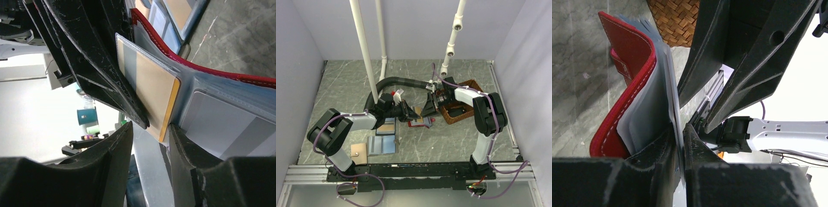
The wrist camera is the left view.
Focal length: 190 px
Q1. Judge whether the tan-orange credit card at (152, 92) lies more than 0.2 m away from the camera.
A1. No.

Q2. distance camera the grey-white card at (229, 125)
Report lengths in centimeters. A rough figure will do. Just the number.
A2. 11

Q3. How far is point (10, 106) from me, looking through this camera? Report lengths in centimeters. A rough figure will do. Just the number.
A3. 304

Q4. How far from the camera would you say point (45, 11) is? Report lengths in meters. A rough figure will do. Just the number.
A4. 0.14

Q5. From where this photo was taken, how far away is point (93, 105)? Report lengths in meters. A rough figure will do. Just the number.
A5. 3.04

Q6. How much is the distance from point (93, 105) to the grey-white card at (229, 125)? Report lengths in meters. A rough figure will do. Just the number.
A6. 3.03

